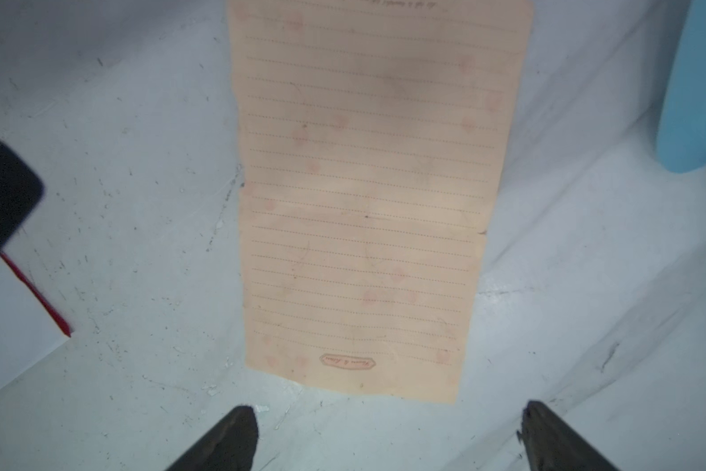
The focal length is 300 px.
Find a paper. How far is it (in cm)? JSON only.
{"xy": [377, 77], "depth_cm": 15.1}
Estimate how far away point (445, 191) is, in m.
0.164
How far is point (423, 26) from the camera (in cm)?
14.4
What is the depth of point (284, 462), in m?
0.223
